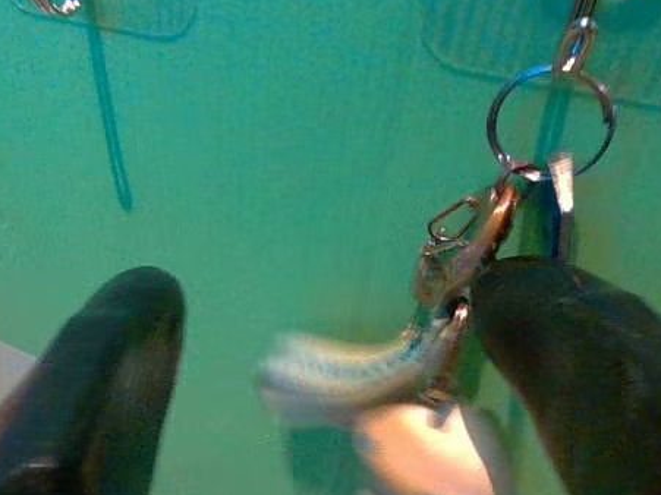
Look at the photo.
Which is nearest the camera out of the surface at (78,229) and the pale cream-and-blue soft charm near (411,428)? the pale cream-and-blue soft charm near (411,428)
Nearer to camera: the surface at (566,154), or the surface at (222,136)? the surface at (566,154)
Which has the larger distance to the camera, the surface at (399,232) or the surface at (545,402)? the surface at (399,232)
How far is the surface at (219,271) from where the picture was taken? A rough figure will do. 153 millimetres
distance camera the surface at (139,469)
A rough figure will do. 76 millimetres
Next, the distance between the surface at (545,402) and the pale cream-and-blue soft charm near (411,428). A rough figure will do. 45 millimetres
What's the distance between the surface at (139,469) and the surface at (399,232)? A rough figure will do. 70 millimetres
